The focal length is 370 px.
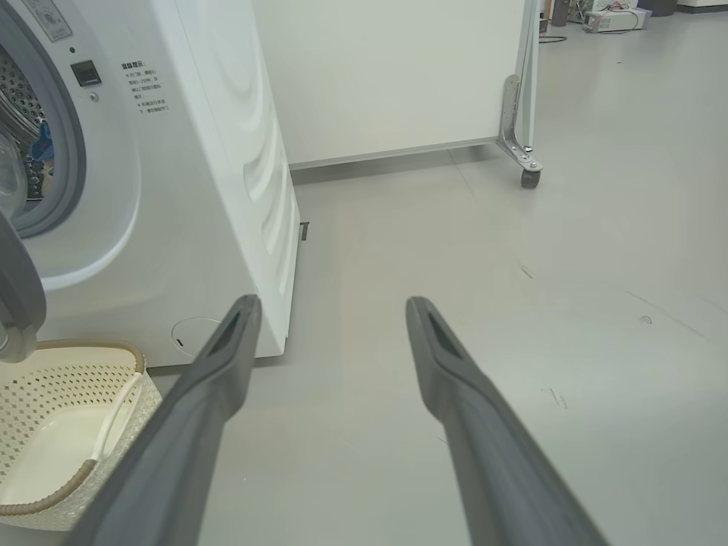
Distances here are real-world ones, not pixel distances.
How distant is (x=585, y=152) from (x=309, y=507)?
3.770 feet

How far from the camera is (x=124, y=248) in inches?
17.20

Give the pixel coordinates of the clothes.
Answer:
[41,145]

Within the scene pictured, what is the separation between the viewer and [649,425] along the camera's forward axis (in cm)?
52.8

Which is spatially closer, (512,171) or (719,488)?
(719,488)

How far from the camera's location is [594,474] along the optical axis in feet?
1.59

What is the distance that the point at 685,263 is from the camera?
75.7 centimetres

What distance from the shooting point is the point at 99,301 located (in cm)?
49.0

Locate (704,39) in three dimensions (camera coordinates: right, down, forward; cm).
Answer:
(169.6, -116.8, 196.1)

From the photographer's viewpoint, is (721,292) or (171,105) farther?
(721,292)

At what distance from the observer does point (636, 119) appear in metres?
1.27

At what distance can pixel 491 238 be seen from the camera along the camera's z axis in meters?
0.86

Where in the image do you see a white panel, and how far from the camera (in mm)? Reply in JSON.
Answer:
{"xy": [381, 75], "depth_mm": 937}

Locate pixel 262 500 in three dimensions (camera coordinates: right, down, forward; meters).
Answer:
(-0.132, 0.298, 0.470)

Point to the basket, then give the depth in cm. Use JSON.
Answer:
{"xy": [62, 379], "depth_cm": 53.4}

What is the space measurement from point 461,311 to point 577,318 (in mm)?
187

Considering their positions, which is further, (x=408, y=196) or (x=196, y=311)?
(x=408, y=196)

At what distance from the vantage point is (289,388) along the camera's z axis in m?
0.59

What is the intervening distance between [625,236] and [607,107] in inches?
31.39

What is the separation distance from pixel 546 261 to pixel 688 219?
13.74 inches
